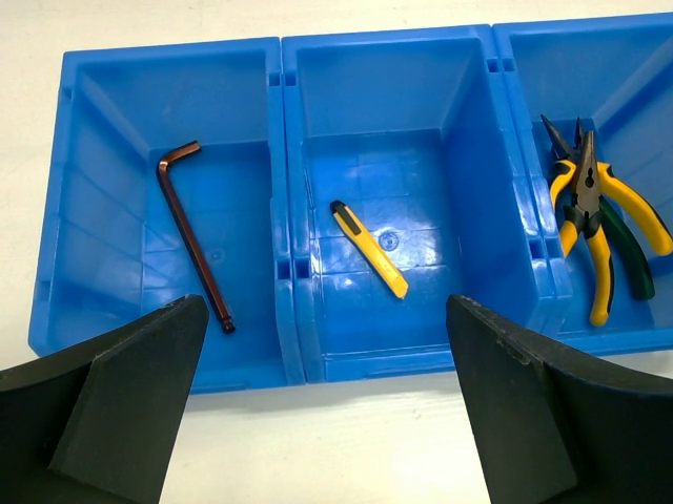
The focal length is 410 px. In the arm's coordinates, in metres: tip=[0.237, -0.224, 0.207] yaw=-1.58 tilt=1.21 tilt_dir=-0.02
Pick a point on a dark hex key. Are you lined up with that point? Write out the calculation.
Dark hex key: at (192, 236)
Going straight down, the gripper lands at: (329, 354)
Error right in the image ≈ -0.117 m
Error up in the image ≈ 0.099 m
Image right, in the arm's axes = (cos(yaw), sin(yaw)) = (cos(-1.58), sin(-1.58)) = (-0.009, -1.000)
Image up, in the arm's axes = (-sin(yaw), cos(yaw)) = (1.000, -0.009)
Move = error right · image right + error up · image up = -0.117 · (-0.009, -1.000) + 0.099 · (1.000, -0.009) = (0.100, 0.116) m
Goal = tip + move = (0.237, -0.224) + (0.100, 0.116) = (0.337, -0.108) m
Distance to move = √(0.100² + 0.116²) = 0.153 m
Lined up (within 0.02 m)? 0.153 ≥ 0.02, so no
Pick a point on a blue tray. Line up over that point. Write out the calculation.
Blue tray: at (284, 210)
Going straight down, the gripper lands at: (329, 354)
Error right in the image ≈ -0.026 m
Error up in the image ≈ 0.076 m
Image right, in the arm's axes = (cos(yaw), sin(yaw)) = (cos(-1.58), sin(-1.58)) = (-0.009, -1.000)
Image up, in the arm's axes = (-sin(yaw), cos(yaw)) = (1.000, -0.009)
Move = error right · image right + error up · image up = -0.026 · (-0.009, -1.000) + 0.076 · (1.000, -0.009) = (0.076, 0.025) m
Goal = tip + move = (0.237, -0.224) + (0.076, 0.025) = (0.313, -0.199) m
Distance to move = √(0.076² + 0.025²) = 0.080 m
Already lined up (within 0.02 m)? 0.080 ≥ 0.02, so no
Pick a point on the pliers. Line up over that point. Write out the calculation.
Pliers: at (589, 210)
Going straight down, the gripper lands at: (329, 354)
Error right in the image ≈ 0.214 m
Error up in the image ≈ 0.110 m
Image right, in the arm's axes = (cos(yaw), sin(yaw)) = (cos(-1.58), sin(-1.58)) = (-0.009, -1.000)
Image up, in the arm's axes = (-sin(yaw), cos(yaw)) = (1.000, -0.009)
Move = error right · image right + error up · image up = 0.214 · (-0.009, -1.000) + 0.110 · (1.000, -0.009) = (0.108, -0.215) m
Goal = tip + move = (0.237, -0.224) + (0.108, -0.215) = (0.345, -0.439) m
Distance to move = √(0.108² + (-0.215)²) = 0.241 m
Already lined up (within 0.02 m)? 0.241 ≥ 0.02, so no
